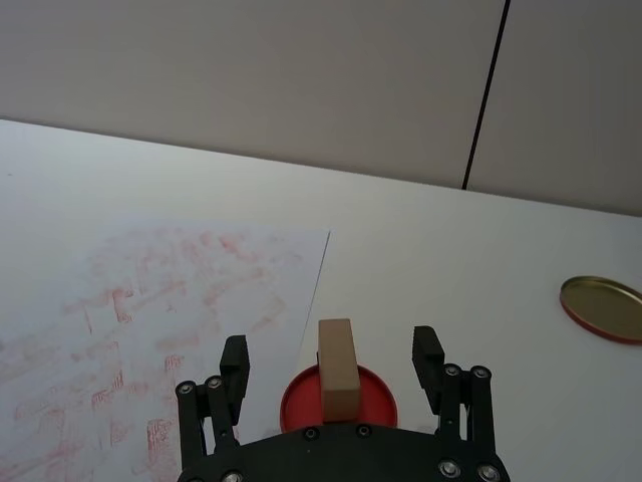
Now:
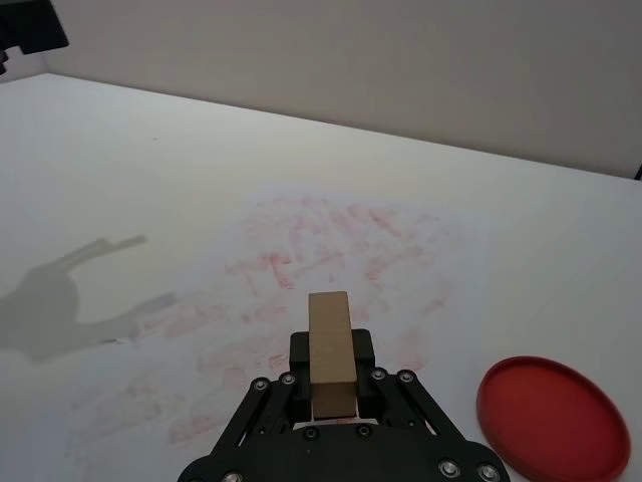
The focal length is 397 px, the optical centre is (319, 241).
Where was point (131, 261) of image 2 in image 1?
out of view
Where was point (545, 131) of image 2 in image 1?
[383, 150]
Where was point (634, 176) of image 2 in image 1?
[461, 185]
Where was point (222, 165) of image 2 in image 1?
[78, 200]
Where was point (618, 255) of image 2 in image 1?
[430, 259]
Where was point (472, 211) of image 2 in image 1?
[315, 229]
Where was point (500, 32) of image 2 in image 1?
[331, 66]
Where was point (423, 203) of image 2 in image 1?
[272, 225]
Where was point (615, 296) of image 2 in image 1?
[421, 297]
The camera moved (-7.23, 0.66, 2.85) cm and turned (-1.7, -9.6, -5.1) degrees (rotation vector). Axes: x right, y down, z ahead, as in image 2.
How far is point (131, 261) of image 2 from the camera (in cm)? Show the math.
Match in image 1: out of view, so can't triangulate
Depth ≈ 29.5 cm
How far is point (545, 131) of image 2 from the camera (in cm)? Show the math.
Match in image 1: (383, 150)
Lens distortion: small
Without the rotation = (383, 150) rotated by (1.7, 9.6, 5.1) degrees = (463, 143)
Disparity in x = 463 - 545 = -82 px
Pixels from centre = 463 - 319 = 144 px
Depth = (focal length × move right - pixels from centre × move ahead) / disparity = (397 × (-7.23) - 144 × 2.85) / (-82) = (-2870.31 - 410.4) / (-82) = -3280.71 / (-82) = 40.0 cm
